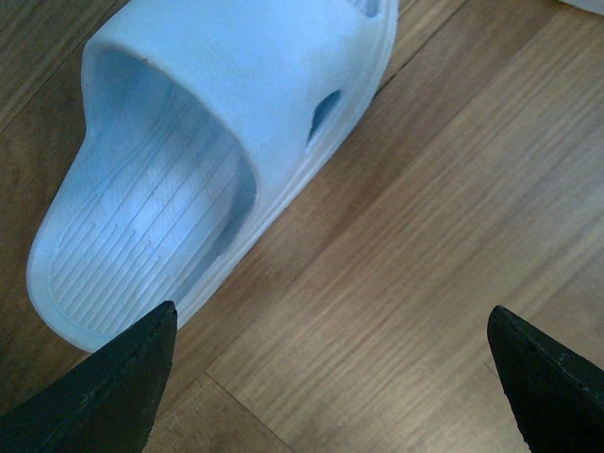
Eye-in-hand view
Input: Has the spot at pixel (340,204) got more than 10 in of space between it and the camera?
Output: no
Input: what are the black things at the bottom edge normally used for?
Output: they're gripper fingers, used for grabbing and holding things.
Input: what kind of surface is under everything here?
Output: it's a brown wood-look surface with visible grain.
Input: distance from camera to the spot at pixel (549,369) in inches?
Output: 3.0
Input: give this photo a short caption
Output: light blue slipper-like item near gripper
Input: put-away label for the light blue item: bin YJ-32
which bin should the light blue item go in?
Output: bin YJ-32
